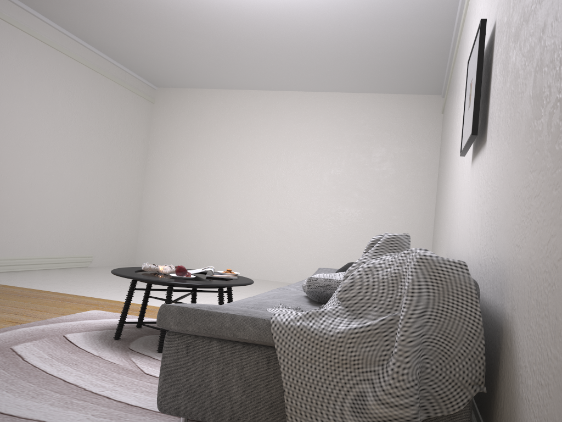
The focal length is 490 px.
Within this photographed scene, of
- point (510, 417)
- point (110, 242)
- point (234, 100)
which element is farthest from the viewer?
point (234, 100)

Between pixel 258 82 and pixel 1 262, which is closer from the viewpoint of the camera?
pixel 1 262

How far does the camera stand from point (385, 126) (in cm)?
786

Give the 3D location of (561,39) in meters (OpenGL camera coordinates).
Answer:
(0.62, 0.41, -1.15)

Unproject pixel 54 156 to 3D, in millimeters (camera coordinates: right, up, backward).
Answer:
(-3310, 735, -6545)

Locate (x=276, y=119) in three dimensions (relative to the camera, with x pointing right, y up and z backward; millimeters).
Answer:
(-411, 1564, -8273)

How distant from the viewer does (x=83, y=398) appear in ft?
6.73

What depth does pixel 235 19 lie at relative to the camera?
5.65 meters

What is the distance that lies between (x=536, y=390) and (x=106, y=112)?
7603 mm

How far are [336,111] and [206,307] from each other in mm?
6716

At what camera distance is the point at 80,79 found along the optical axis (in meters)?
6.92

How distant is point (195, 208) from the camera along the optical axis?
8.50 meters

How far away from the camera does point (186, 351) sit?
1725mm

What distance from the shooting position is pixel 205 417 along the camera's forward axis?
5.56ft

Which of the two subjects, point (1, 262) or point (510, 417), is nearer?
point (510, 417)

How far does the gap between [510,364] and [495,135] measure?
102 centimetres

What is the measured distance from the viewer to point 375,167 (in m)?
7.85

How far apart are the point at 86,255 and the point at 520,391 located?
23.6 ft

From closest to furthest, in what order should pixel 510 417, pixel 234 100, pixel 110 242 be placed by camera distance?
pixel 510 417, pixel 110 242, pixel 234 100

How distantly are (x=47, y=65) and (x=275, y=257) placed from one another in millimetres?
4298

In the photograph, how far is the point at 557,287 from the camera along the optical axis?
3.31ft

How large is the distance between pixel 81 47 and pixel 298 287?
217 inches

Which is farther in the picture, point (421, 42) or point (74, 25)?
point (74, 25)
